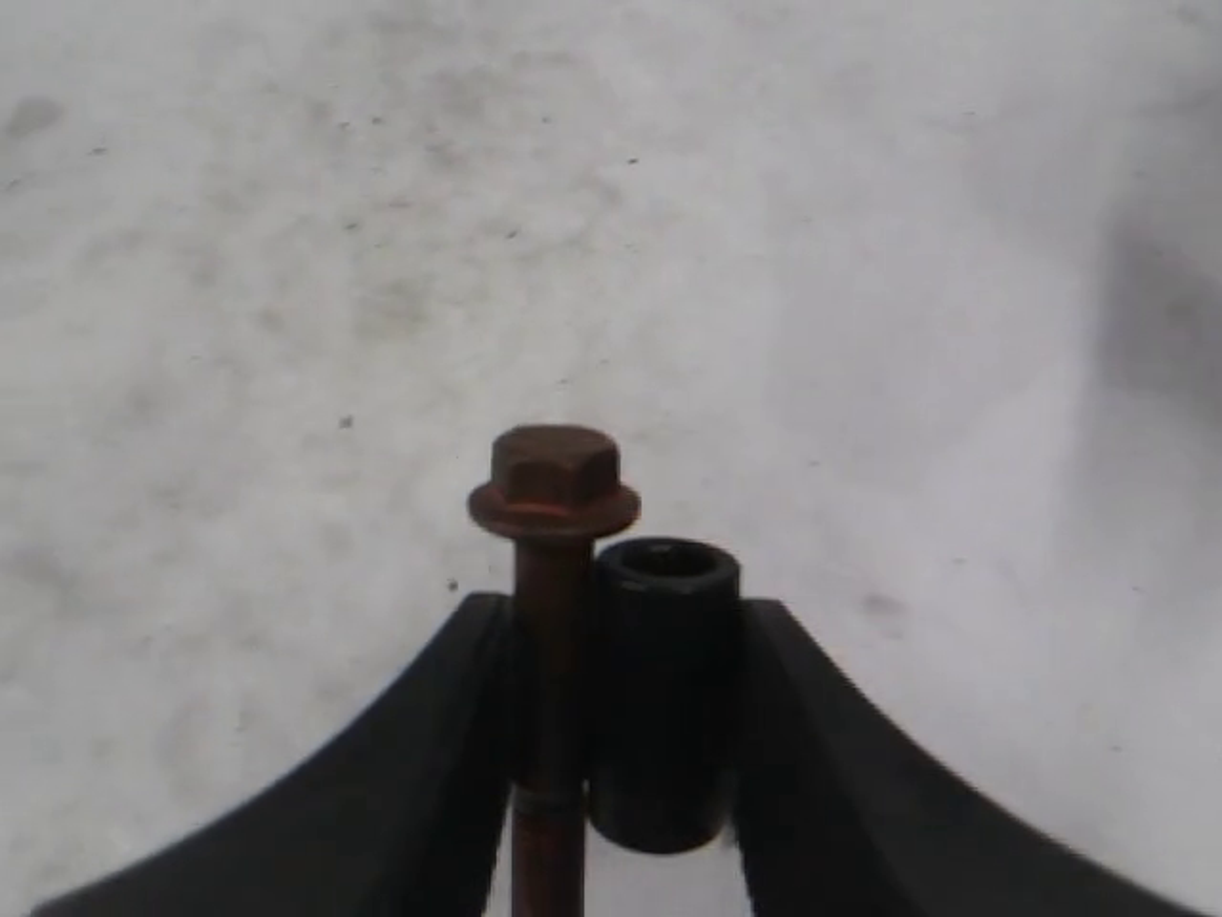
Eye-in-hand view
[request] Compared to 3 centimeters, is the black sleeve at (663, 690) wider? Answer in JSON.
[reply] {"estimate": false}
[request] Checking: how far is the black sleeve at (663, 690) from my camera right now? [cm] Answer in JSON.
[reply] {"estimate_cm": 10.9}
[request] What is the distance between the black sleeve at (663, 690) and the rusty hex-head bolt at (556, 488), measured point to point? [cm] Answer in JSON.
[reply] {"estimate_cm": 2.6}
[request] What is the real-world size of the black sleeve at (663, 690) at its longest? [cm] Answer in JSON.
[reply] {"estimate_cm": 3.7}
